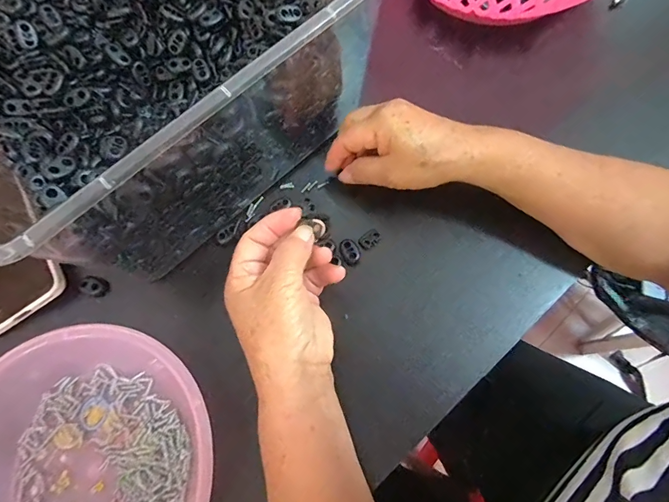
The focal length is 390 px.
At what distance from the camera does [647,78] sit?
877 mm

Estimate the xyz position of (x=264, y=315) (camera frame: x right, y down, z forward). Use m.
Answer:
(-0.041, 0.038, 0.230)

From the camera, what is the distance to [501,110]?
1.100 m

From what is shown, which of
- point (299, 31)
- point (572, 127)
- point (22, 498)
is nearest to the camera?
point (299, 31)

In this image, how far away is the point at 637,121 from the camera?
976 millimetres

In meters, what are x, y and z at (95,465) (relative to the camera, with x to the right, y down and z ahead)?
(-0.172, 0.154, 0.283)

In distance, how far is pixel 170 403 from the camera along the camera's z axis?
294 mm

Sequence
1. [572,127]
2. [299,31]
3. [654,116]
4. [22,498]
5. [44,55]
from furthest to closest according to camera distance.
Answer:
[572,127] → [654,116] → [44,55] → [22,498] → [299,31]

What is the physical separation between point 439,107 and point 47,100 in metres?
1.031

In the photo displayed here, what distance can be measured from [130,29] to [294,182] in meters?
0.183

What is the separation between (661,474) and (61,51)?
1.618ft

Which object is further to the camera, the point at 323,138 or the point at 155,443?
the point at 323,138

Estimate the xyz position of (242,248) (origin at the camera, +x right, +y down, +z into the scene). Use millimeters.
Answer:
(-62, -2, 266)

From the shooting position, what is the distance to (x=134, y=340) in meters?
0.282

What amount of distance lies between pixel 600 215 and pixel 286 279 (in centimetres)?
22.3

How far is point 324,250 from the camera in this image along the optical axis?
0.270 metres

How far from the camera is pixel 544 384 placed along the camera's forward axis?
1.530 feet

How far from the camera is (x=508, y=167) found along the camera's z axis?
27.7cm

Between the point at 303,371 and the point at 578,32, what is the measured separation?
3.305 ft

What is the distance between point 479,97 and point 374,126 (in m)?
0.941

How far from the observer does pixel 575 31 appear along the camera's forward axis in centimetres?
86.2

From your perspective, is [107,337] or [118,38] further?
[118,38]

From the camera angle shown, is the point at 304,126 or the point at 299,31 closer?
the point at 299,31
